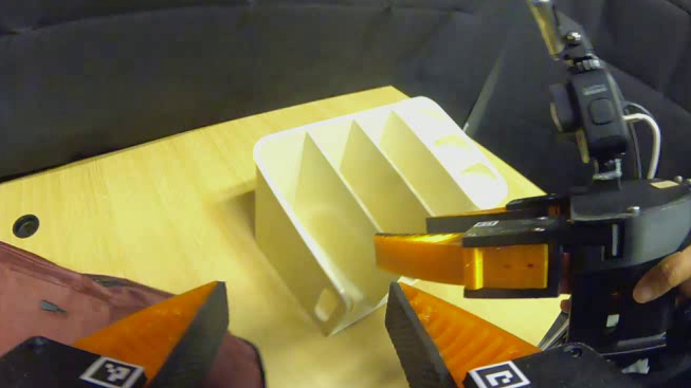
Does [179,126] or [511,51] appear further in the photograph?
[511,51]

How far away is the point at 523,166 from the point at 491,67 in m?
0.416

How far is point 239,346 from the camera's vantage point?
14.91 inches

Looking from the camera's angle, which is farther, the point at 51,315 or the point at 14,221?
the point at 14,221

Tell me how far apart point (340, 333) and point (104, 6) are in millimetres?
609

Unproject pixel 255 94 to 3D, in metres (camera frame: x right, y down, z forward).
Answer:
(-0.187, -0.237, 0.665)

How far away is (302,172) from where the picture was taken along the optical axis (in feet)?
1.621

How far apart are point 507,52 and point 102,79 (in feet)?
3.524

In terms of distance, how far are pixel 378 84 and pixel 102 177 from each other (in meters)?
0.741

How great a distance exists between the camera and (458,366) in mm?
85

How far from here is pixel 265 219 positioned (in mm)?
440

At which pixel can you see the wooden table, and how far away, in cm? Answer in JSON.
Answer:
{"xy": [135, 194], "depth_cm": 50.4}

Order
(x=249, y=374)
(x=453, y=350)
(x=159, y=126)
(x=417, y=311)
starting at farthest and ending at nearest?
(x=159, y=126)
(x=249, y=374)
(x=417, y=311)
(x=453, y=350)

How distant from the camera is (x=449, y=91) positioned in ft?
3.451

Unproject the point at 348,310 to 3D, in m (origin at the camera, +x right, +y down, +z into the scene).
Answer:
(0.006, 0.143, 0.346)

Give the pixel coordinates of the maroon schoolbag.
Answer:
(18, 294)

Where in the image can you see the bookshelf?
[357,194]

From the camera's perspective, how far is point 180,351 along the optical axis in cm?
8.8

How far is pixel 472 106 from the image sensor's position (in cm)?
115.6

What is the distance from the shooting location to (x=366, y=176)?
1.646 feet
